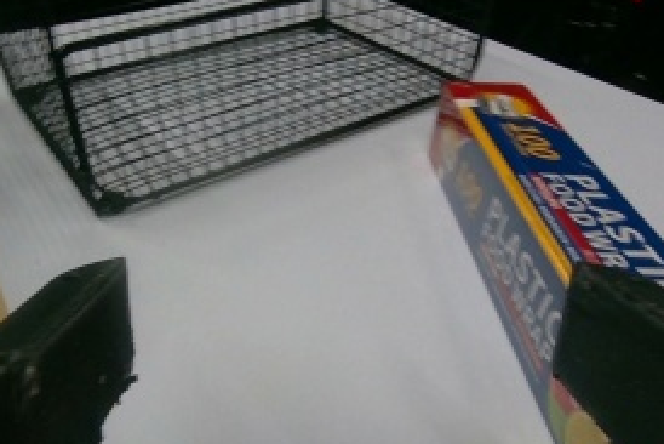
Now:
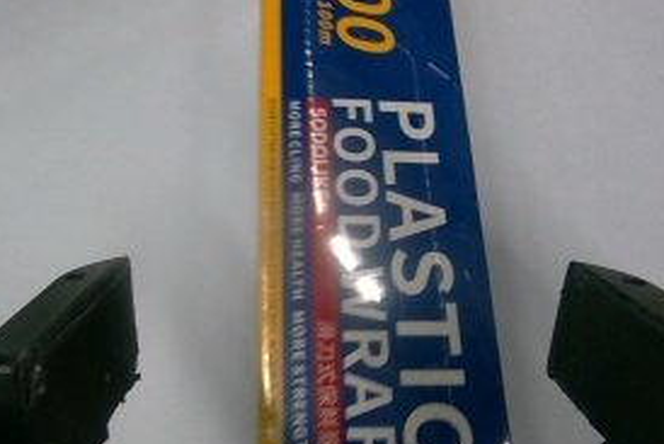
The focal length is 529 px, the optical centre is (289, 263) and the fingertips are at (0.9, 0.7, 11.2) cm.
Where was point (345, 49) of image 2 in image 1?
[535, 157]
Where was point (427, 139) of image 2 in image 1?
[596, 188]
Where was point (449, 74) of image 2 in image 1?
[593, 166]
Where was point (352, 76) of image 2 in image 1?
[546, 167]
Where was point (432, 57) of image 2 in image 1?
[580, 159]
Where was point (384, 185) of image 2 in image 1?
[585, 204]
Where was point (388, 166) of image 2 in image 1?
[584, 197]
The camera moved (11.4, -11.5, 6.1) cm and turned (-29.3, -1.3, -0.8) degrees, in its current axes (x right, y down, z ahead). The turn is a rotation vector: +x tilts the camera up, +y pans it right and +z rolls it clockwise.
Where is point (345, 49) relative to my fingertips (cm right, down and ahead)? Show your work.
In image 1: (535, 157)
Lens distortion: small
Without the rotation = (535, 157) rotated by (29.3, 1.3, 0.8) degrees = (629, -190)
Parallax in x = 629 - 345 = 284 px
Pixels from centre = 629 - 289 = 340 px
Depth = (focal length * move right - pixels from centre * move ahead) / parallax = (529 * 11.4 - 340 * 6.1) / 284 = (6030.6 - 2074) / 284 = 3956.6 / 284 = 13.9 cm
Right of the camera = (x - centre x) * depth / focal length = (345 - 289) * 13.9 / 529 = 1.5 cm
Down from the camera = (y - centre y) * depth / focal length = (49 - 263) * 13.9 / 529 = -5.6 cm
Offset = (right, down, depth) - fingertips = (1.5, -5.6, 13.9) - (0.9, 0.7, 11.2) = (0.6, -6.3, 2.7) cm
If I closed now, would that point be between the fingertips? no
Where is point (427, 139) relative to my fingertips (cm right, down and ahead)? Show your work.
In image 1: (596, 188)
Lens distortion: small
Without the rotation = (596, 188) rotated by (29.3, 1.3, 0.8) degrees = (694, -139)
Parallax in y = -139 - 139 = -278 px
Pixels from centre = -139 - 263 = -402 px
Depth = (focal length * move down - pixels from centre * move ahead) / parallax = (529 * (-11.5) - (-402) * 6.1) / (-278) = (-6083.5 - (-2452.2)) / (-278) = -3631.3 / (-278) = 13.1 cm
Right of the camera = (x - centre x) * depth / focal length = (427 - 289) * 13.1 / 529 = 3.4 cm
Down from the camera = (y - centre y) * depth / focal length = (139 - 263) * 13.1 / 529 = -3.1 cm
Offset = (right, down, depth) - fingertips = (3.4, -3.1, 13.1) - (0.9, 0.7, 11.2) = (2.5, -3.8, 1.9) cm
If I closed now, would that point be between the fingertips? no
